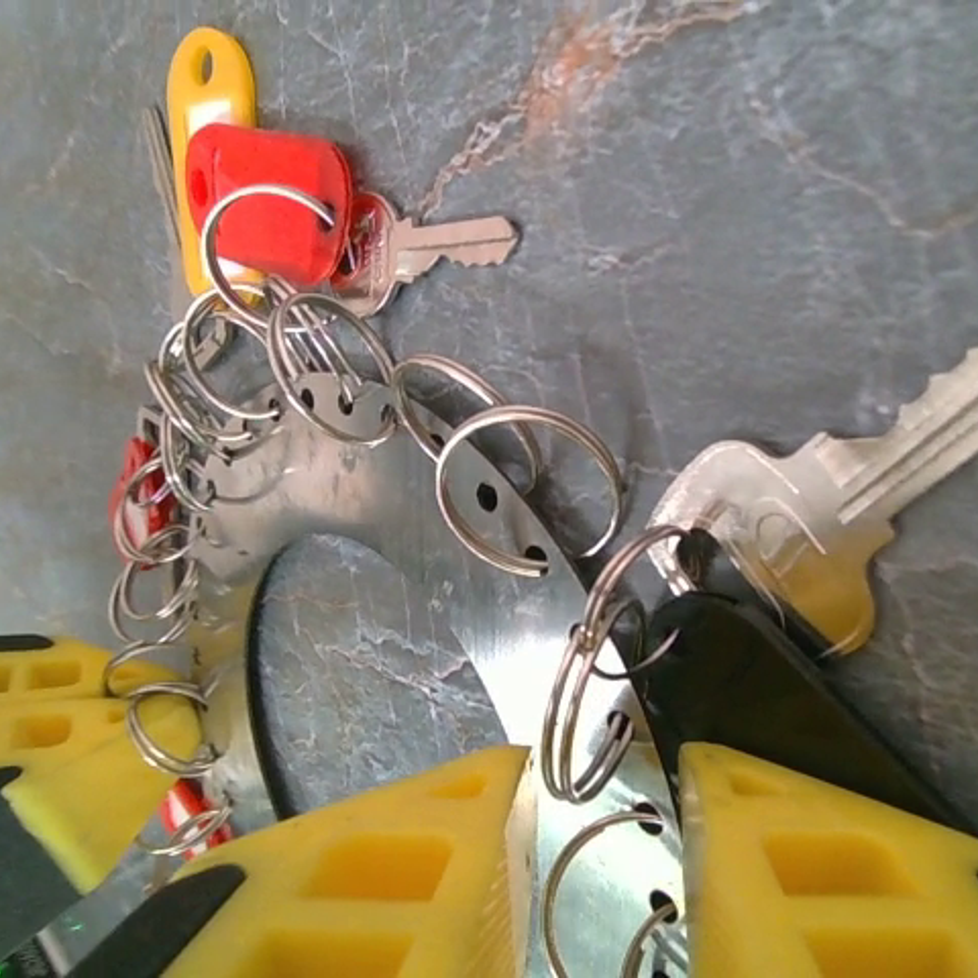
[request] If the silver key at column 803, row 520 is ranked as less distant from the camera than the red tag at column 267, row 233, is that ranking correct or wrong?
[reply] Correct
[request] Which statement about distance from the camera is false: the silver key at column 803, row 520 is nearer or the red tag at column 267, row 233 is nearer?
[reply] The red tag is nearer
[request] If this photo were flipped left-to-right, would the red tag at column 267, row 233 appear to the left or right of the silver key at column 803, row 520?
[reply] Right
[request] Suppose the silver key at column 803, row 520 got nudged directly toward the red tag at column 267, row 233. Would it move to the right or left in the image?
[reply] Left
